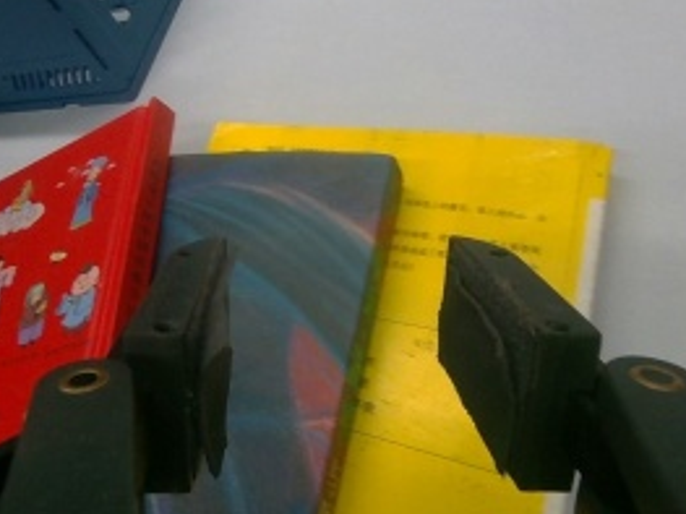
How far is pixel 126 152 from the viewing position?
19.7 centimetres

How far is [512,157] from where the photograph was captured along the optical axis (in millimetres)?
185

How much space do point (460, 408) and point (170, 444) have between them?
0.10 meters

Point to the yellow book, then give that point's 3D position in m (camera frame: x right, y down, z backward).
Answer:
(478,191), at (0.042, -0.021, -0.182)

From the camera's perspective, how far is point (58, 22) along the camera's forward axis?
24.2 centimetres

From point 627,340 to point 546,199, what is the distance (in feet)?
0.15

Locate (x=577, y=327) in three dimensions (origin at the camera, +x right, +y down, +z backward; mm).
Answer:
(29, 9, -73)

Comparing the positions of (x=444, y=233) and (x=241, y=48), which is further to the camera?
(x=241, y=48)

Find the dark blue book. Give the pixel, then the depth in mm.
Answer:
[283, 270], 167 mm

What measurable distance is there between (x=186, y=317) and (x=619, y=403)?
0.05m

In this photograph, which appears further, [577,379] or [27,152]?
[27,152]

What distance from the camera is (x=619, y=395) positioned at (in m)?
0.07

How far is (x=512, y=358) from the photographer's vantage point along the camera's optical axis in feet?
0.25

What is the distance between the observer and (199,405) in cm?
7.3

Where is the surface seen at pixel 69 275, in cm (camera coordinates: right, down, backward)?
(-8.9, 0.6, -17.7)

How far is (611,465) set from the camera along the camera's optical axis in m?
0.07

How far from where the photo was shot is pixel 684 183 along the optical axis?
0.18m

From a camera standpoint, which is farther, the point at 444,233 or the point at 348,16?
the point at 348,16
